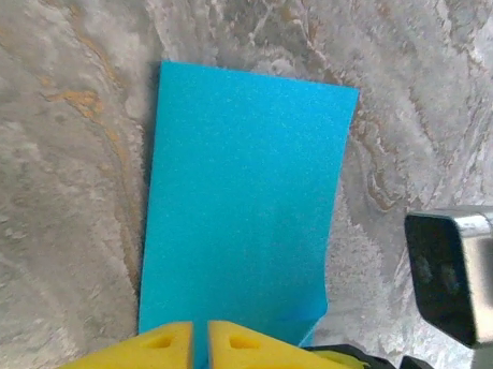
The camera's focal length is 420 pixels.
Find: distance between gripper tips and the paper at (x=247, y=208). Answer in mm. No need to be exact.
67
